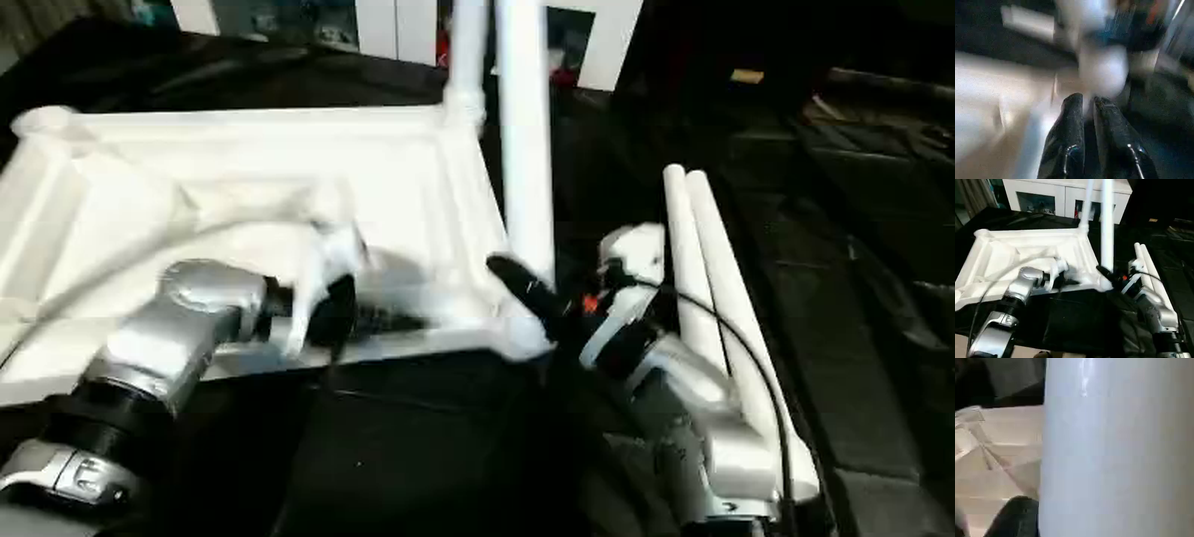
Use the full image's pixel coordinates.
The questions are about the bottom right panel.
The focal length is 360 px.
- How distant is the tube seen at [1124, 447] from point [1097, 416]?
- Approximately 8 millimetres.
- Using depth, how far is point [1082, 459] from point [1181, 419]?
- Approximately 22 millimetres.
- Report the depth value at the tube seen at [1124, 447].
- Approximately 71 millimetres.
